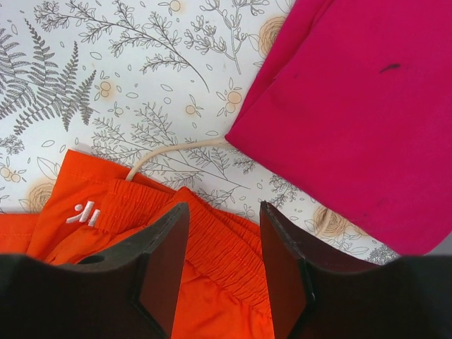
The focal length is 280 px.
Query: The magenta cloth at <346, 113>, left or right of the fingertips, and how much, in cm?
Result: right by 10.6 centimeters
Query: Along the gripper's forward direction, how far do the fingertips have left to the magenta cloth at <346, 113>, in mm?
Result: 115 millimeters
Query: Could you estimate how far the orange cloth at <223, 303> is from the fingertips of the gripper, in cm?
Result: 14.8 centimeters
